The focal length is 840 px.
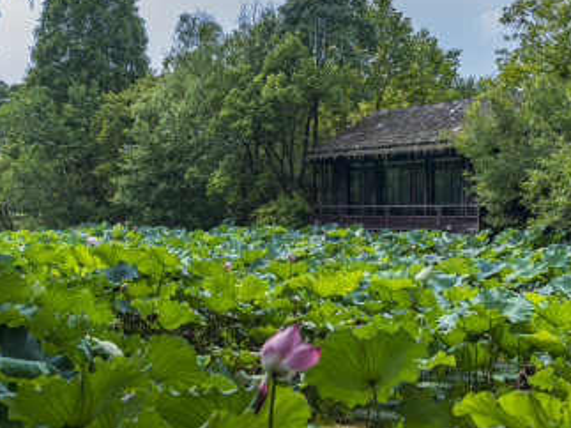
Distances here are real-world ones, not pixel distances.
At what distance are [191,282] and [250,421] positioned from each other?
3.80 meters

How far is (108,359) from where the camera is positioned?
2.17 metres

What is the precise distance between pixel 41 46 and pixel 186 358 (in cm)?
2901

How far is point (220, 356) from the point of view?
3.33m

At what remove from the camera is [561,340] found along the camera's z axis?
110 inches

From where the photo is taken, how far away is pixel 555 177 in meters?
11.5

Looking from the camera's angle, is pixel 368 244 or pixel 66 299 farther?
pixel 368 244

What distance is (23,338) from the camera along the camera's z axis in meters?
1.60

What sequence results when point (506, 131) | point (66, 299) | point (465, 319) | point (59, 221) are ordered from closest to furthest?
1. point (66, 299)
2. point (465, 319)
3. point (506, 131)
4. point (59, 221)

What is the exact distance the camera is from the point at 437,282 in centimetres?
461

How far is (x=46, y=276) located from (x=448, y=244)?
234 inches

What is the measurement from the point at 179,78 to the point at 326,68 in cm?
464

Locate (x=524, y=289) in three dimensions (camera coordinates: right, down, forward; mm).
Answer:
(1820, 570, 6253)

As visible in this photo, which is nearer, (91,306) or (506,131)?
(91,306)

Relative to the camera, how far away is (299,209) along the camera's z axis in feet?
65.2

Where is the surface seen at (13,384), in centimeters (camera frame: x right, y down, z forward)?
(-61, 38, 196)

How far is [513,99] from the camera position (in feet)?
47.7

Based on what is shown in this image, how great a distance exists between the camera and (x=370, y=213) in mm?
19595

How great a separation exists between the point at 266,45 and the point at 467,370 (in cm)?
1891

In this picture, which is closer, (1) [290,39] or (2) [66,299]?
(2) [66,299]

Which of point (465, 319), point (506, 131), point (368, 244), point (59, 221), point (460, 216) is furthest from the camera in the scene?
point (59, 221)

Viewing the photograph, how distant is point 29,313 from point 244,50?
805 inches

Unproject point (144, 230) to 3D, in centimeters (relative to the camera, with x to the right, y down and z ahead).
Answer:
(-227, 26, 1381)
